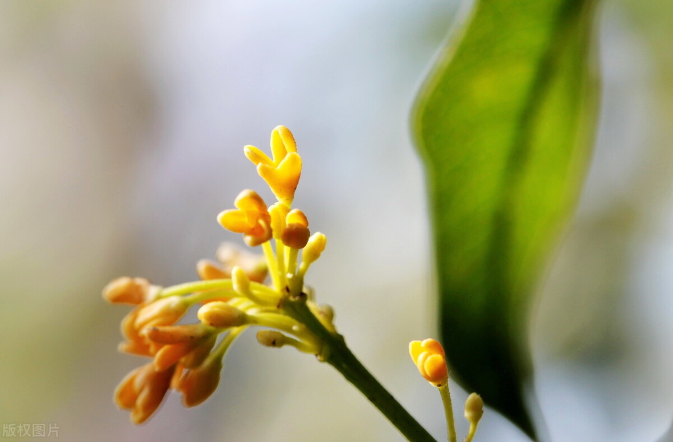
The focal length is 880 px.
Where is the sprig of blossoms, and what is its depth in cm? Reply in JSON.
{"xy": [226, 294], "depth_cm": 7.7}
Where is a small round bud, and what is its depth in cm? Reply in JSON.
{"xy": [129, 291], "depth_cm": 8.2}
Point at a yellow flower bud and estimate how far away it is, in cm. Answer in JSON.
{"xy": [279, 164], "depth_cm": 7.5}
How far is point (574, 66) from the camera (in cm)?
9.1
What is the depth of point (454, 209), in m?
0.098
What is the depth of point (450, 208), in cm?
9.7
